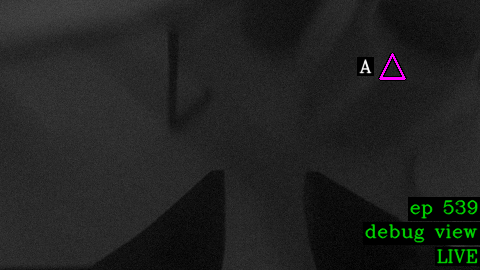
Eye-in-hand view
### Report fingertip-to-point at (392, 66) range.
147 millimetres

